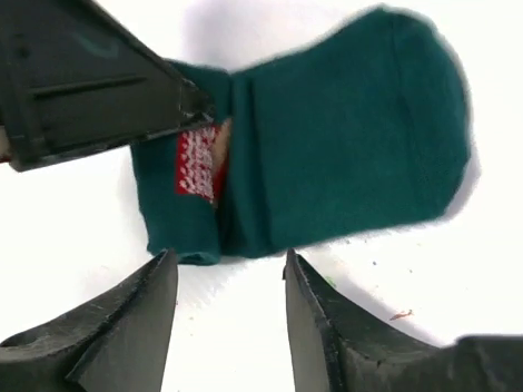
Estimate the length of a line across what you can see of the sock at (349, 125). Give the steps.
Physical size ≈ 13.3 cm
Endpoints: (135, 172), (465, 100)
Size in the image = √((465 − 135)² + (172 − 100)²) = 338 px
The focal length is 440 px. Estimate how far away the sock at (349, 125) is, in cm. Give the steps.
Depth = focal length × physical size / size in the image = 440 × 13.3 / 338 = 17.3 cm
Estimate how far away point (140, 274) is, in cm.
12.1
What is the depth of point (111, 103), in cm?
16.0
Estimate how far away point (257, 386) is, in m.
0.19
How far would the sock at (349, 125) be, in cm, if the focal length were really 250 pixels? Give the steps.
Depth = focal length × physical size / size in the image = 250 × 13.3 / 338 = 9.8 cm
